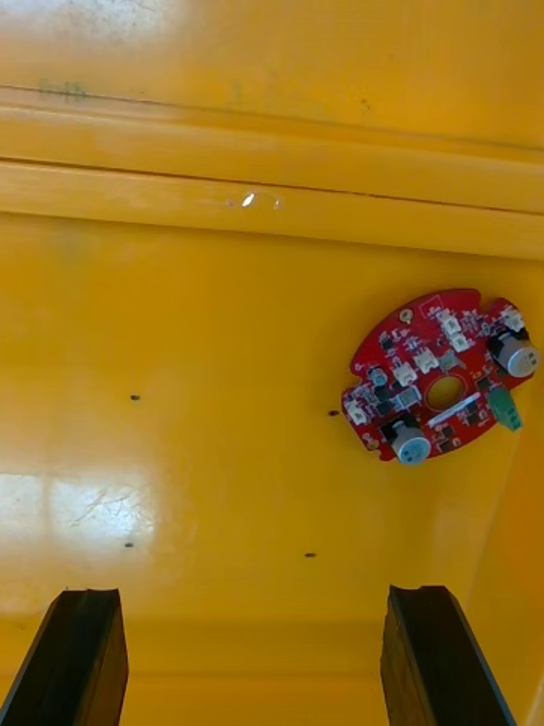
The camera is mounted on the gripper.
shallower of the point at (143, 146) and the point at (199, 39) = point at (143, 146)
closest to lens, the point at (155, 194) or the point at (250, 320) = point at (155, 194)
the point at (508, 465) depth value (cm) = 31.3
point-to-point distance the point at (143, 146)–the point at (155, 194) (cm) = 1.4
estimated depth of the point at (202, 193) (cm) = 17.9
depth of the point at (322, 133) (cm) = 23.2
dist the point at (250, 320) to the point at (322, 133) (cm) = 8.6
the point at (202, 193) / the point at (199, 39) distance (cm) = 8.2
